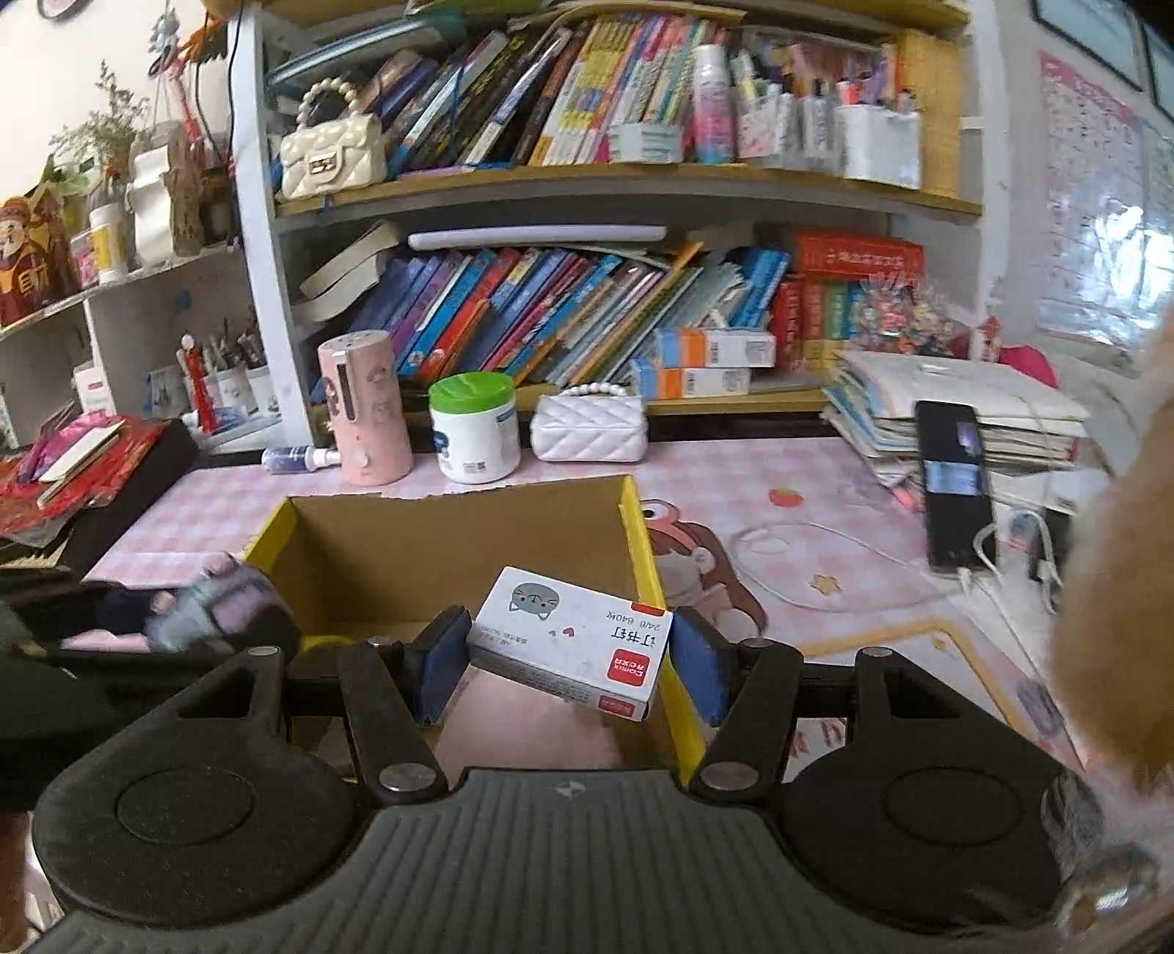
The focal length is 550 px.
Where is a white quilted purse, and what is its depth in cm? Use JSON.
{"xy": [587, 430], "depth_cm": 58.7}
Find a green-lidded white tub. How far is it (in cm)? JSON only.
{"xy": [473, 425], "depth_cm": 55.7}
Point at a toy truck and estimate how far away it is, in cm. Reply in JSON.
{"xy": [209, 605], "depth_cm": 17.2}
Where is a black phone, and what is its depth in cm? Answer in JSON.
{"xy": [950, 478], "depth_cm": 40.8}
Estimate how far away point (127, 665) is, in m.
0.109
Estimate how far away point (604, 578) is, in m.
0.384
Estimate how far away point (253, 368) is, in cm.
78.9
